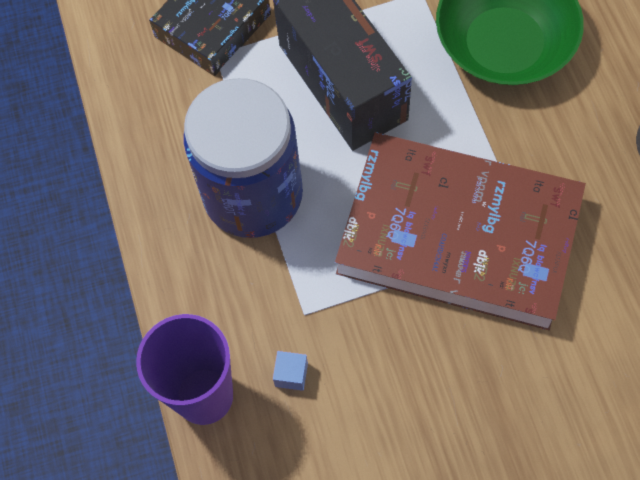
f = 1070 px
- Check whether the distance from the camera to the block at (x=290, y=370) is below 75 inches.
= Yes.
- How far does the bowl at (x=510, y=37) lie from the point of view of this shot? Give it in inches. Leave out the unit.
= 39.2
- What depth would a depth sensor at the camera report for the book at (x=461, y=230)? Give it in inches. Leave out the unit.
= 35.2
- depth from camera for the box at (x=345, y=66)
Give it in inches. Leave out the unit.
= 35.6
- Say the depth of point (x=453, y=258). Give it in inches. Leave out the unit.
= 34.8
